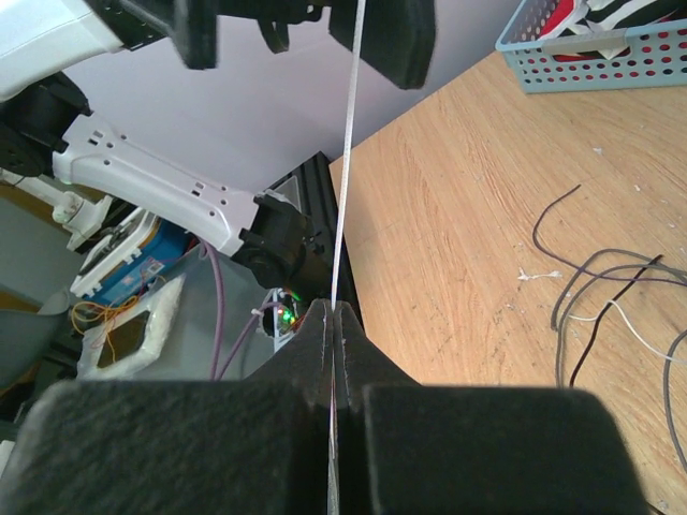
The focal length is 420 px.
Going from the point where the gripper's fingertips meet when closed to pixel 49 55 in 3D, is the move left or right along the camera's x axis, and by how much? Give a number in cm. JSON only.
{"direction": "left", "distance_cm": 20.2}

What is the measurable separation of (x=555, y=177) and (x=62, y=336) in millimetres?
1628

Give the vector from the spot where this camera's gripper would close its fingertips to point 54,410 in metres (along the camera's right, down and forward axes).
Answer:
(-0.017, -0.006, -0.117)

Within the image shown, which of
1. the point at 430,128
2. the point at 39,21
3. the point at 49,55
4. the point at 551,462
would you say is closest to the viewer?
the point at 551,462

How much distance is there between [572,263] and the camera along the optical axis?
0.393 meters

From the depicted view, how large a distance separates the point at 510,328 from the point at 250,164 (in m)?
0.572

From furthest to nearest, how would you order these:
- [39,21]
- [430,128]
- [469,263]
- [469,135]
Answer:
[430,128] > [469,135] > [469,263] > [39,21]

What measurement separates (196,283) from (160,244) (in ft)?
0.427

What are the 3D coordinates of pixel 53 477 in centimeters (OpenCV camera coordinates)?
(-2.0, 1.5, 2.9)

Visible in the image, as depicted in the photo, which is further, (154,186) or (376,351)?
(154,186)

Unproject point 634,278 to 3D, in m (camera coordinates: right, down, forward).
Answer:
(0.245, 0.016, 0.353)

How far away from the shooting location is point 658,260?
351mm

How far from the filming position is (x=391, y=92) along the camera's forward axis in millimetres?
727

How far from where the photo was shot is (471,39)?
68.2cm

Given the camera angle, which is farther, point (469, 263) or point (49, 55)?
point (469, 263)

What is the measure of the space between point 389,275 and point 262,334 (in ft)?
0.683

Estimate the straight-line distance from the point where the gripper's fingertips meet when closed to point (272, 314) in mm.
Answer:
447

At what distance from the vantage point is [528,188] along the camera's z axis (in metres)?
0.469

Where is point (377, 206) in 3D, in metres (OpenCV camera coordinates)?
(0.045, -0.077, 0.608)

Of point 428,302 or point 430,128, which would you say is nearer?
point 428,302

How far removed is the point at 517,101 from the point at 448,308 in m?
0.306

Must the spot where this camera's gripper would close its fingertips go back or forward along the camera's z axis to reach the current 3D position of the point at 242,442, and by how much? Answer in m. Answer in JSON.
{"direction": "back", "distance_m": 0.113}

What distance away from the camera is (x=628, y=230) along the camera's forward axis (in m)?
0.379

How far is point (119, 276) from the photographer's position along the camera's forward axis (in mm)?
882

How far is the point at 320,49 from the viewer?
2.165 feet

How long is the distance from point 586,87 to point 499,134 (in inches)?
4.19

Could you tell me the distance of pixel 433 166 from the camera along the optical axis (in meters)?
0.582
